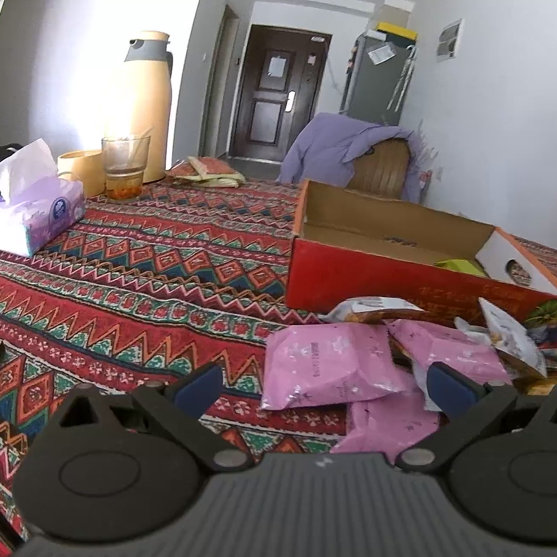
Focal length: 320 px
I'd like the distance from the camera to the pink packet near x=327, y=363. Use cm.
18.9 centimetres.

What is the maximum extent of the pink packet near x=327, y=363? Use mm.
82 millimetres.

